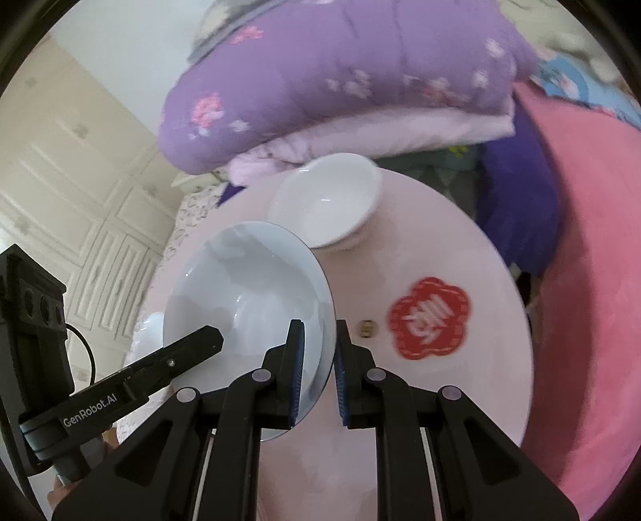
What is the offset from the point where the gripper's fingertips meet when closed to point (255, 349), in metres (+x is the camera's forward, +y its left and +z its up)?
(0.016, 0.038, -0.017)

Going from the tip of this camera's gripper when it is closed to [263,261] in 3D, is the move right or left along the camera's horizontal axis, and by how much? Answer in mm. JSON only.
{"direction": "left", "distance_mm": 30}

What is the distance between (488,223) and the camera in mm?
384

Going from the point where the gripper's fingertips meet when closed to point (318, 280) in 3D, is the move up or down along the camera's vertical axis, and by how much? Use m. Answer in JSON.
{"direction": "up", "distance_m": 0.029}

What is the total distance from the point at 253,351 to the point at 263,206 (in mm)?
257

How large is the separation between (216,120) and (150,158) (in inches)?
59.55

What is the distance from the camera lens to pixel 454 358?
0.521 ft

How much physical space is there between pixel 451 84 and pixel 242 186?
589 mm

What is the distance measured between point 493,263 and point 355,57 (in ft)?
1.186

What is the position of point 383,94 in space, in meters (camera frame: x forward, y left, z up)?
(0.349, -0.120, 0.298)

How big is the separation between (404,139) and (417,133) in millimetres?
34

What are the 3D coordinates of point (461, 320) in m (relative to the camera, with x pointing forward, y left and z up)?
(0.169, -0.117, -0.046)

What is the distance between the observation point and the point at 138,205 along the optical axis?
1.429 m

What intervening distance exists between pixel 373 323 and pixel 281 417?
0.156 m

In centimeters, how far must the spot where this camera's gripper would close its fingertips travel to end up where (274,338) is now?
3.0

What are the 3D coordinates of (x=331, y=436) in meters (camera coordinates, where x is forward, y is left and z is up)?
(0.173, -0.014, -0.148)

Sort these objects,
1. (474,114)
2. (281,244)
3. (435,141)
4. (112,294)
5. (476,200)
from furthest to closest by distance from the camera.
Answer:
(112,294), (476,200), (435,141), (474,114), (281,244)

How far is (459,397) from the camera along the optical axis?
0.197ft

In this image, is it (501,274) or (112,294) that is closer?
(501,274)

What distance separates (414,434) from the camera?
0.049m

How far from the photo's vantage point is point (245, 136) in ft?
1.624

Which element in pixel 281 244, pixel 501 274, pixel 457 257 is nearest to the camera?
pixel 281 244

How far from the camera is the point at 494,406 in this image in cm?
12.5

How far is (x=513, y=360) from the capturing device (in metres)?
0.132

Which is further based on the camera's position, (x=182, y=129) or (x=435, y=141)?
(x=182, y=129)

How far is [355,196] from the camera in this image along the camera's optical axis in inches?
9.41

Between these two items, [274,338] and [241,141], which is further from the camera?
[241,141]
